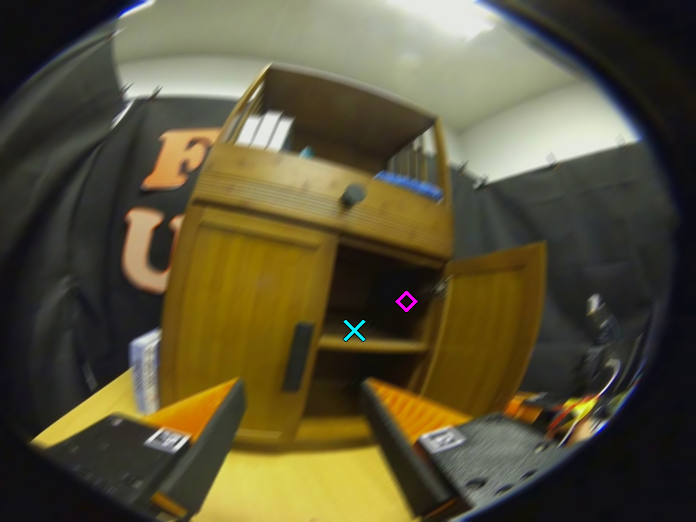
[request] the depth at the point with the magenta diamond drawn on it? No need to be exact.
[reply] 629 millimetres
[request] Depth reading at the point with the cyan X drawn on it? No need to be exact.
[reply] 616 millimetres
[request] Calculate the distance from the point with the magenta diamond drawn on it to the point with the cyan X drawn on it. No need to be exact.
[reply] 161 millimetres
